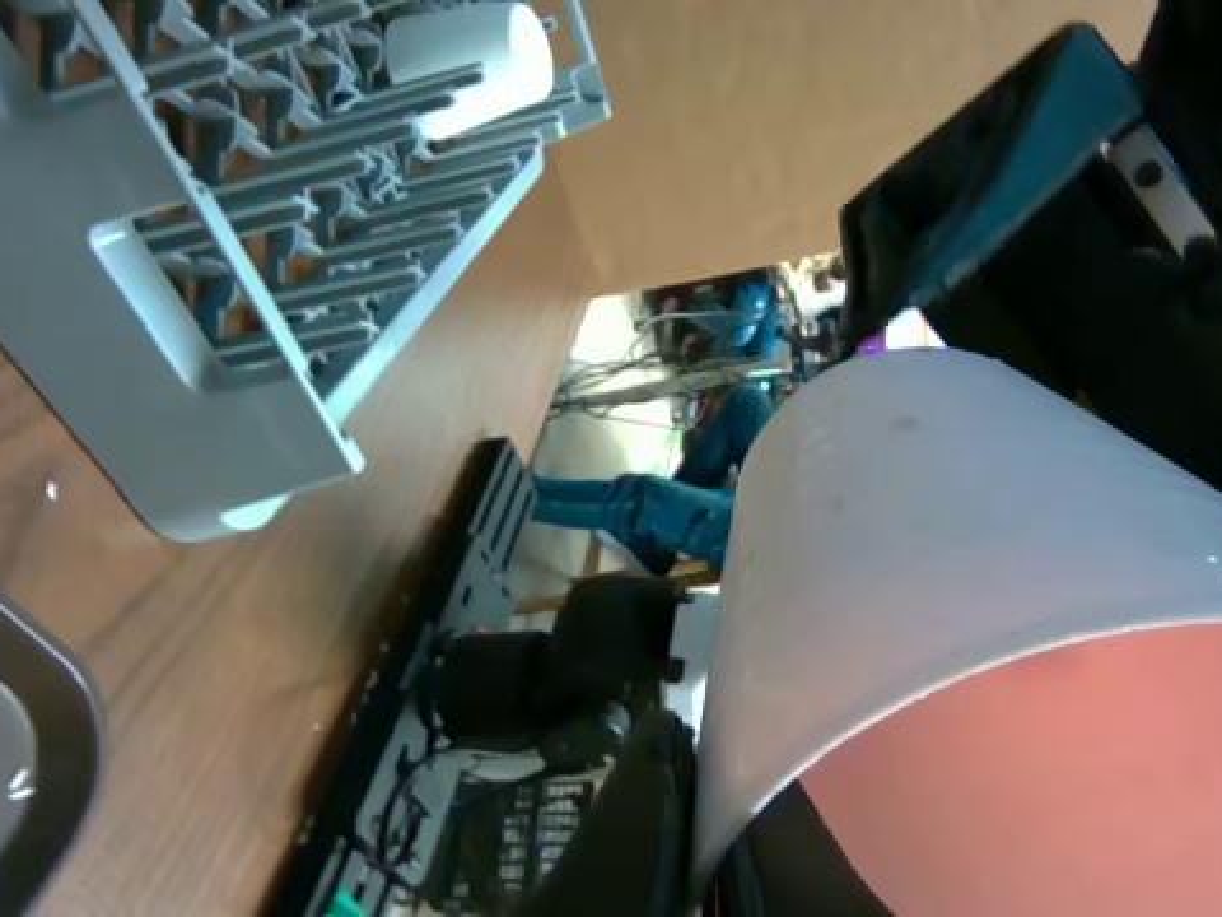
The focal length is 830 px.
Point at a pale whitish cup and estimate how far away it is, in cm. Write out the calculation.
Position in the image: (439, 47)
Edge pixels: (416, 81), (546, 37)
Apparent span = sqrt((546 - 416)**2 + (81 - 37)**2) = 137 px
True span ~ 8.4 cm
Distance from the camera = focal length * true span / apparent span = 830 * 8.4 / 137 = 50.9 cm
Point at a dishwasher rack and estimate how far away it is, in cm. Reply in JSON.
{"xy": [179, 199], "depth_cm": 25.0}
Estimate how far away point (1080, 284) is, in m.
0.18
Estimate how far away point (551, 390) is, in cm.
75.4
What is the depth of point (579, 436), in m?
2.79
